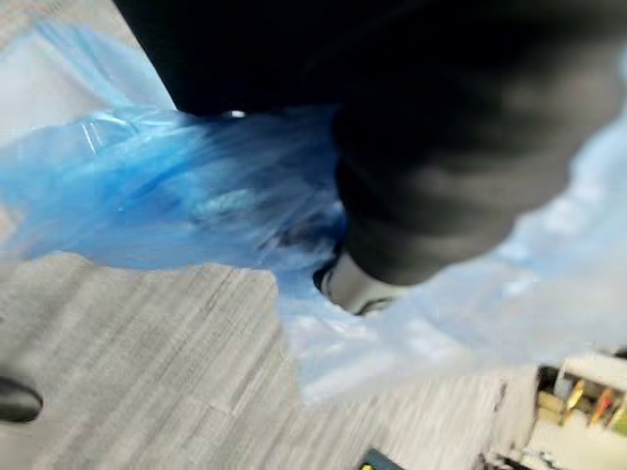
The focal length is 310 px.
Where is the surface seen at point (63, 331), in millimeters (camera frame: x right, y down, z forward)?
(-443, 135, 530)

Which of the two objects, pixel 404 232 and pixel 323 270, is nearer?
pixel 404 232

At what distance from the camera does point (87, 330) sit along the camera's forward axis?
1.821 feet

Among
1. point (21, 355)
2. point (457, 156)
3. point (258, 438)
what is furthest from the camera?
point (258, 438)

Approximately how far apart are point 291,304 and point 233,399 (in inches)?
31.24

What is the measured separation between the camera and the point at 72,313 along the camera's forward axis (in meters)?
0.533

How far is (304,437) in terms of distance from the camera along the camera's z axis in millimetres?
1089

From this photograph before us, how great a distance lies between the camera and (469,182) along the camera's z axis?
0.183 feet

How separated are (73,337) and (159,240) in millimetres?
571

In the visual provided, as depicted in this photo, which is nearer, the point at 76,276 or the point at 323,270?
the point at 323,270

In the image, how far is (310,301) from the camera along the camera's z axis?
0.490 feet

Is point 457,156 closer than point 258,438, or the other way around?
point 457,156

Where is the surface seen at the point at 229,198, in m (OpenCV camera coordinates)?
(-0.034, -0.021, 0.117)

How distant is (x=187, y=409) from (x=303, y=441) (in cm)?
53.1

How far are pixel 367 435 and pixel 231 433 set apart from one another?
33.78 inches

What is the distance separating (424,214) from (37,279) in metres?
0.640

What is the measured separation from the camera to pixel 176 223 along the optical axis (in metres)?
0.123

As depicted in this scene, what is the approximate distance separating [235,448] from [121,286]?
0.584 metres

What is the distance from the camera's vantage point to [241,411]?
84.9 cm

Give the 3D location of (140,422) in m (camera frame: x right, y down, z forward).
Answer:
(-0.384, 0.364, 0.659)

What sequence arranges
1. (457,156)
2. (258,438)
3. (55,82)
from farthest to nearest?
1. (258,438)
2. (55,82)
3. (457,156)

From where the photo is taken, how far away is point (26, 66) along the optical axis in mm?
402

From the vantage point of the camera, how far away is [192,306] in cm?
68.1
